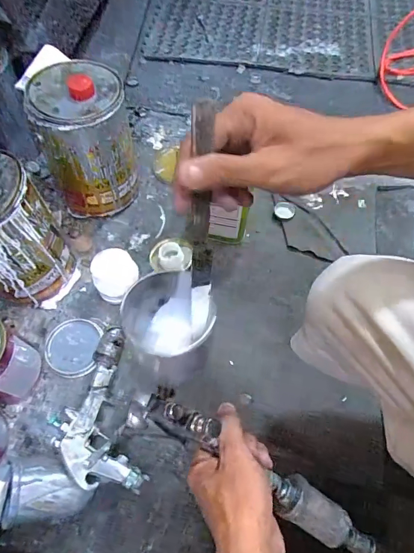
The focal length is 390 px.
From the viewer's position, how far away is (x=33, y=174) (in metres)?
0.828

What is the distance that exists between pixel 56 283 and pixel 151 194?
26.7cm

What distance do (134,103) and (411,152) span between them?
0.793m

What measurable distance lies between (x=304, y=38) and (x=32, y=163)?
80.0 cm

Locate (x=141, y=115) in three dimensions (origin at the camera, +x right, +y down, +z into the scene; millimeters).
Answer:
(-154, -379, 928)

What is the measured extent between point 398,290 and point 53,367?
1.723 feet

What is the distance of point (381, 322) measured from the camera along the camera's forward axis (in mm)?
353

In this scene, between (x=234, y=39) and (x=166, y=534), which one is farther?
(x=234, y=39)

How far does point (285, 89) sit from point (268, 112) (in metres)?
0.814

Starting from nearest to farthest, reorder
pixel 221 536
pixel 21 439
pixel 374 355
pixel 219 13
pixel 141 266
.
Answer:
pixel 221 536 → pixel 374 355 → pixel 21 439 → pixel 141 266 → pixel 219 13

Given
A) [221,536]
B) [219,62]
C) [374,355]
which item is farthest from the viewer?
[219,62]

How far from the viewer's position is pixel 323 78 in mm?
1003

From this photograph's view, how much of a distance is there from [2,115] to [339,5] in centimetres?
99.6

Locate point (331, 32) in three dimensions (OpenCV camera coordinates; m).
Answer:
(0.343, -0.674, 1.085)

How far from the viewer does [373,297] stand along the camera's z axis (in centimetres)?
36.9

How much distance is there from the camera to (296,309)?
69.7 centimetres

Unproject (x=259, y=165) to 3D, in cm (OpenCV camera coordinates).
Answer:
(3.5, -7.4, 26.3)

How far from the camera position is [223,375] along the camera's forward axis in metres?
0.628

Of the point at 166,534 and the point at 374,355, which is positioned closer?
the point at 374,355

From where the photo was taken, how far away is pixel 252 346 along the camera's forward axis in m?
0.664

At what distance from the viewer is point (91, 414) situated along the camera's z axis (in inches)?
21.42

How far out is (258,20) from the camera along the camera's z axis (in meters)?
1.099

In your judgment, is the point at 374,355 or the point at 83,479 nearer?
the point at 374,355
